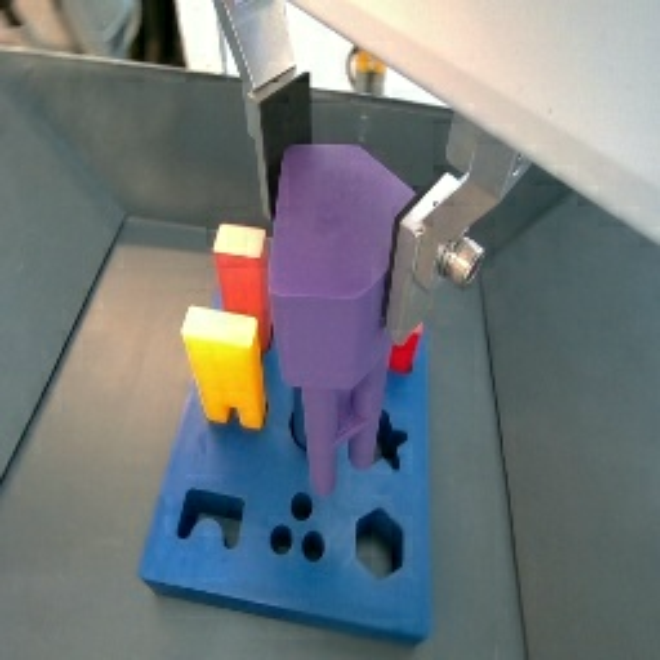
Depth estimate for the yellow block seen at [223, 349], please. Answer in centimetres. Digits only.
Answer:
29.6
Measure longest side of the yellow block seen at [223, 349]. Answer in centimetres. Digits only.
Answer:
9.1
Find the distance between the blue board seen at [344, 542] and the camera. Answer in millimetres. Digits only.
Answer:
329
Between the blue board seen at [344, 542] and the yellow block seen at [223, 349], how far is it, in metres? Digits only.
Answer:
0.154
